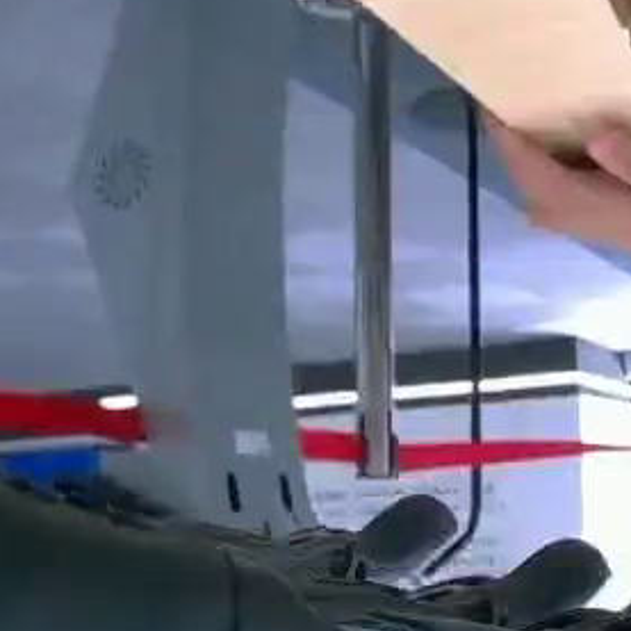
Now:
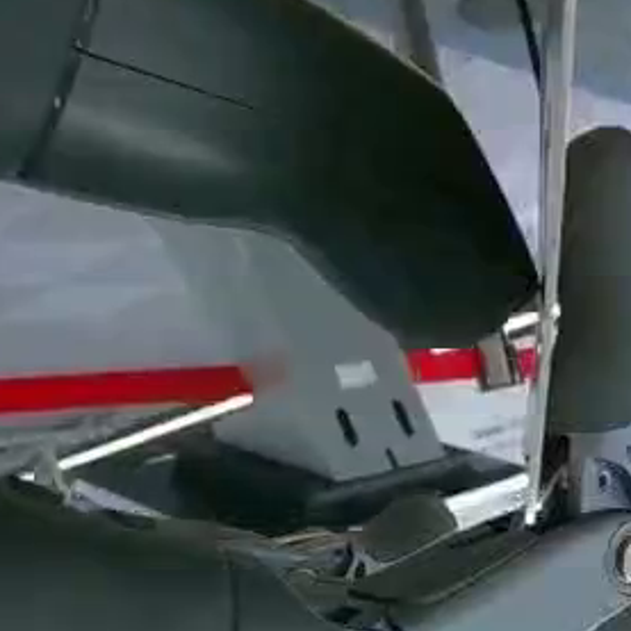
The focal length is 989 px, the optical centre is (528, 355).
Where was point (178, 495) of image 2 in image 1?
hidden
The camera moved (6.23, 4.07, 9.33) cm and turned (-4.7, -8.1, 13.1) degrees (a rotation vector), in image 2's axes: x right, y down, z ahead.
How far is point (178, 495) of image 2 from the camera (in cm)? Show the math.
Match in image 1: hidden, so can't triangulate
Estimated depth ≈ 122.9 cm
